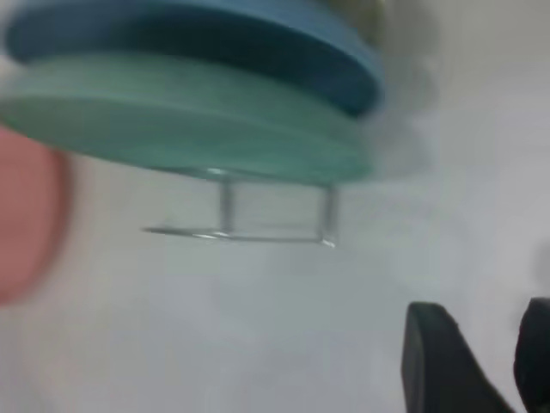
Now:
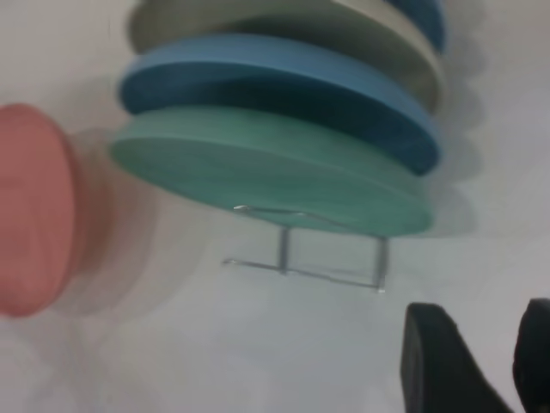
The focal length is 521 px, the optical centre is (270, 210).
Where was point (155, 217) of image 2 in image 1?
[90, 181]
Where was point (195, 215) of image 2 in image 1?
[131, 176]
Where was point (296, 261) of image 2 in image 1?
[241, 218]
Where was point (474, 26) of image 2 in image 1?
out of view
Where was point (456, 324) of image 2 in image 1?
[411, 273]
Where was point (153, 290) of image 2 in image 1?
[96, 261]
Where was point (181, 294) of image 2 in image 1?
[125, 263]
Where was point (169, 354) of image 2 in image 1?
[119, 327]
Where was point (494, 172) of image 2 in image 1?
[445, 101]
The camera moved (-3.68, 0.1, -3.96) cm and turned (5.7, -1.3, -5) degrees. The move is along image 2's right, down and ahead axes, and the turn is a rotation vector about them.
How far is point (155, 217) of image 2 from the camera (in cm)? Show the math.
Same point in image 1: (90, 181)
Lens distortion: small
Without the rotation = (90, 181) rotated by (-5.7, 1.3, 5) degrees = (104, 218)
Parallax in x = 104 - 155 = -51 px
Pixels from centre = 104 - 270 = -166 px
Depth = (focal length * move right - pixels from centre * move ahead) / parallax = (521 * (-3.68) - (-166) * (-3.96)) / (-51) = (-1917.28 - 657.36) / (-51) = -2574.64 / (-51) = 50.5 cm
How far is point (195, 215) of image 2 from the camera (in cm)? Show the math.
Same point in image 1: (131, 176)
Lens distortion: small
Without the rotation = (131, 176) rotated by (-5.7, 1.3, 5) degrees = (145, 216)
Parallax in x = 145 - 195 = -50 px
Pixels from centre = 145 - 270 = -125 px
Depth = (focal length * move right - pixels from centre * move ahead) / parallax = (521 * (-3.68) - (-125) * (-3.96)) / (-50) = (-1917.28 - 495) / (-50) = -2412.28 / (-50) = 48.2 cm
